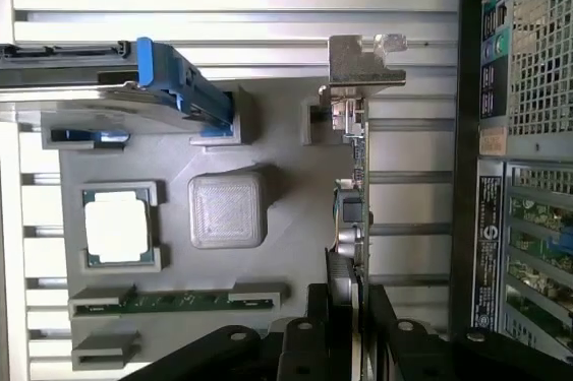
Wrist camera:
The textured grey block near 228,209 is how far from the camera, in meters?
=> 0.153 m, roughly.
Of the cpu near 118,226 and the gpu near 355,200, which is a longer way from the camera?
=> The cpu is the farther one.
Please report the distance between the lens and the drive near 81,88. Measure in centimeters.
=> About 13.7 cm.
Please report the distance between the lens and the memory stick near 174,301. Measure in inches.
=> Its depth is about 11.2 in.
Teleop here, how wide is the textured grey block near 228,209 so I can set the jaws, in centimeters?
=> About 3.0 cm.
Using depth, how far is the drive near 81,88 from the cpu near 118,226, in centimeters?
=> Roughly 16.5 cm in a straight line.
